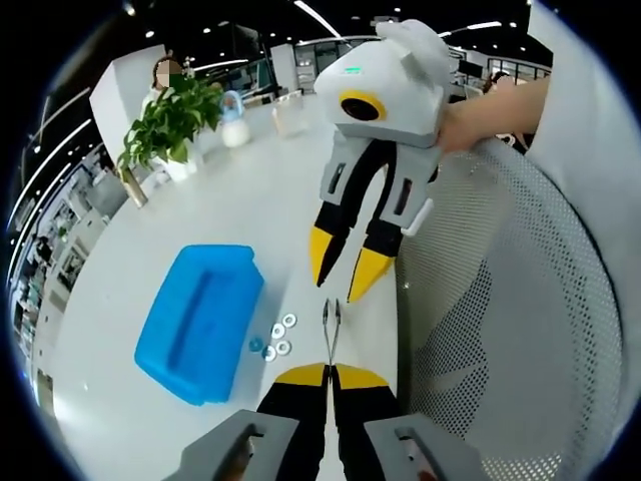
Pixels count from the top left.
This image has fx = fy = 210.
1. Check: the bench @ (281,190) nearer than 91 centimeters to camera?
Yep
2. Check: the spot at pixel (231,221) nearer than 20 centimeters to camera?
Nope
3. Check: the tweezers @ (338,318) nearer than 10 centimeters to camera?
Nope
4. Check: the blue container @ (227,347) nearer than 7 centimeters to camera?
Nope
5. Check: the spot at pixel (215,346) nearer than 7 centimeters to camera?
Nope
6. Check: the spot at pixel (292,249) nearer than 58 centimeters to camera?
Yep
